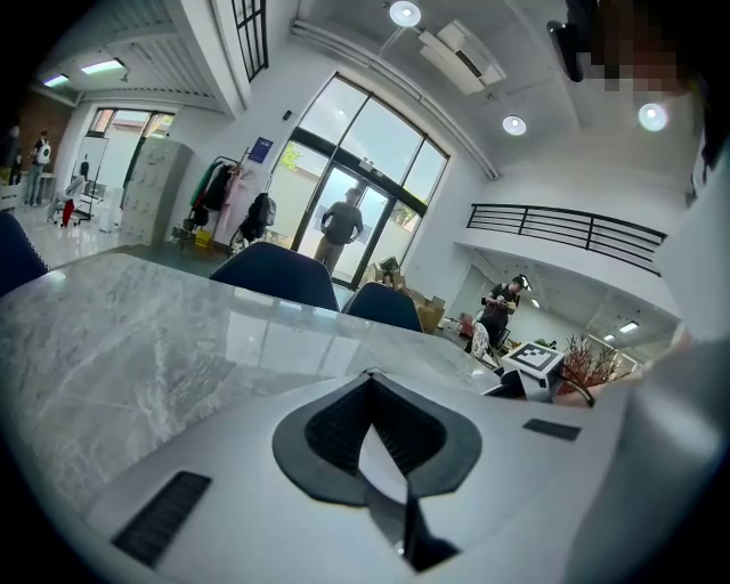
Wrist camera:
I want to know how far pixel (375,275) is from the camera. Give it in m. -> approx. 3.53m
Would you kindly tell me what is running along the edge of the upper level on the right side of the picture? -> It is a black railing with horizontal bars.
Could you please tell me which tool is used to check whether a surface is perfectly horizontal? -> A spirit level.
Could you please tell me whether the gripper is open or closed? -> It looks closed.
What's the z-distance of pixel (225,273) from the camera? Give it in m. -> approx. 0.42m
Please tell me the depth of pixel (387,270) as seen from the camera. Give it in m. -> approx. 3.62m
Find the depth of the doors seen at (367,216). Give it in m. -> approx. 3.68m
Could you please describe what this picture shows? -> It is a fisheye view over a marble-patterned table in a bright, high-ceilinged room, with dark chairs, a clothes rack, large glass doors and several people in the background.
